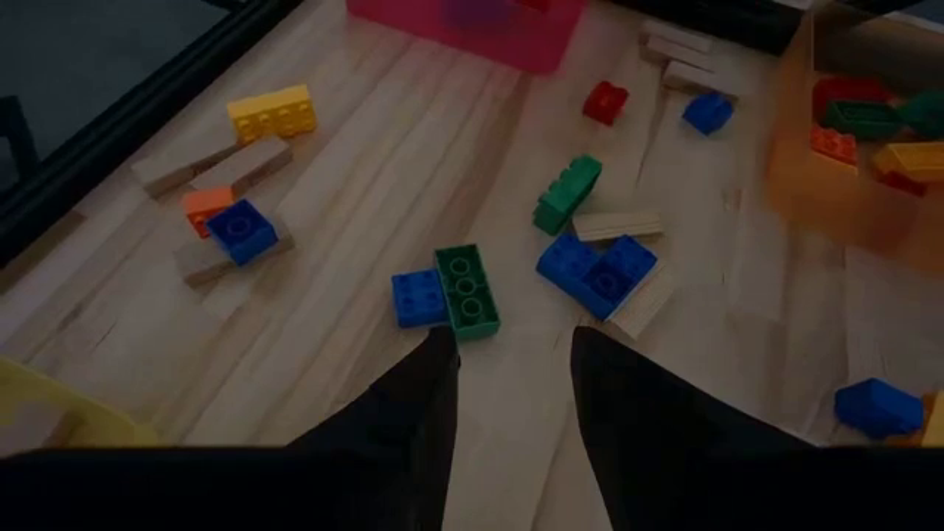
Which direction, right or left, gets the wooden block @ (x=598, y=227) over to the blue brick @ (x=421, y=309)?
1. right
2. left
Answer: 2
Which way do you shift the gripper sideways to widen the gap between it and the green brick @ (x=474, y=311)?
1. right
2. left
Answer: 1
Picture-wise, is the blue brick @ (x=421, y=309) up or down from the wooden block @ (x=598, y=227)?
1. up
2. down
Answer: 2
For moving the wooden block @ (x=598, y=227) to the green brick @ (x=474, y=311), state the direction in the image: up or down.
1. up
2. down
Answer: 2
